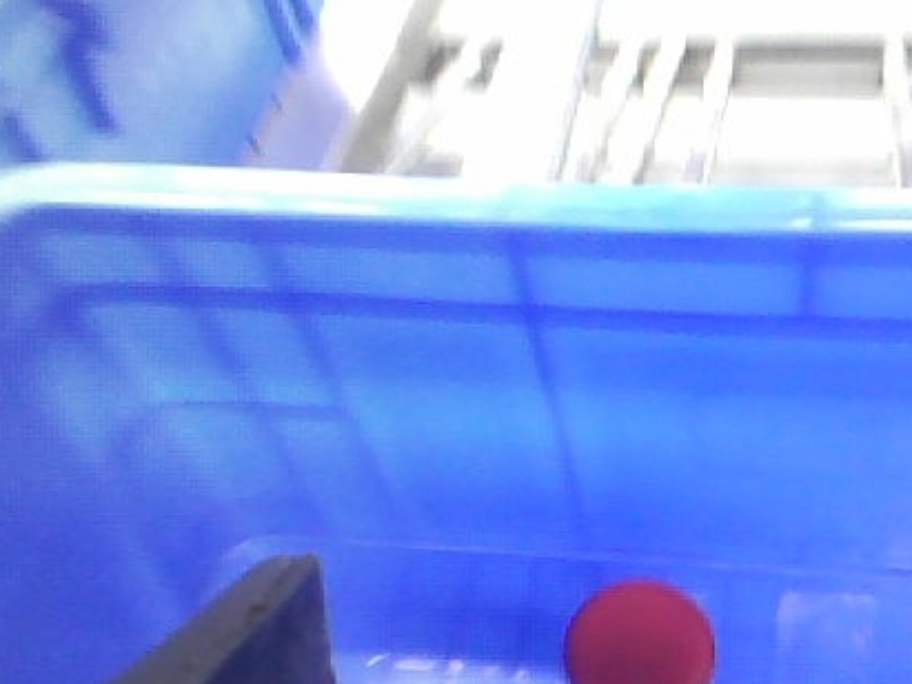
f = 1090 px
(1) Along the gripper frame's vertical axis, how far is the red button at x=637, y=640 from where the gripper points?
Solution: 100 mm down
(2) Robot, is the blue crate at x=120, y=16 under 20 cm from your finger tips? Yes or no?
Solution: no
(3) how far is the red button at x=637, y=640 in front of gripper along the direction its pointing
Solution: roughly 132 mm
